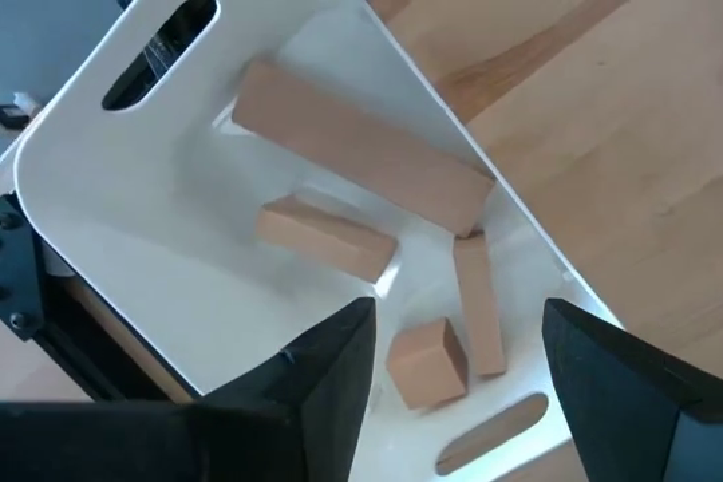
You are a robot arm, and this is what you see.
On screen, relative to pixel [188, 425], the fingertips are higher.
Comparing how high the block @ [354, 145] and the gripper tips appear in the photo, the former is higher.
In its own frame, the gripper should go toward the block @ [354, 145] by 4.5 cm left and 3.0 cm up.
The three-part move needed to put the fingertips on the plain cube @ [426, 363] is 1.1 cm left, 6.7 cm down and 7.6 cm forward.
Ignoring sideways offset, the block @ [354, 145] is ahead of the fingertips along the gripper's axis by 11.1 cm.
